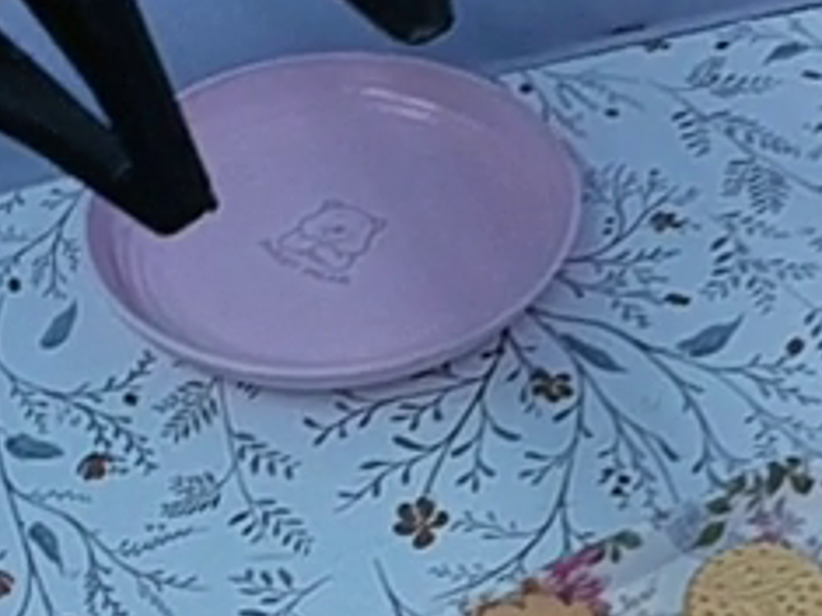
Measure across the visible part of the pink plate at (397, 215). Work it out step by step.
True size ≈ 19.4 cm
Opposite edges: (92, 222), (575, 222)
Size in pixels = 575 − 92 = 483 px
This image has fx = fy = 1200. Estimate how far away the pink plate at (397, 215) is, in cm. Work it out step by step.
Distance = focal length × true size / size in pixels = 1200 × 19.4 / 483 = 48.2 cm
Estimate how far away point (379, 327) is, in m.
0.442
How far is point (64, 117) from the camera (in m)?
0.214
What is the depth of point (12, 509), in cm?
37.7
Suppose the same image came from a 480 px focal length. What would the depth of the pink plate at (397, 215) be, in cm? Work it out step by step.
Distance = focal length × true size / size in pixels = 480 × 19.4 / 483 = 19.3 cm
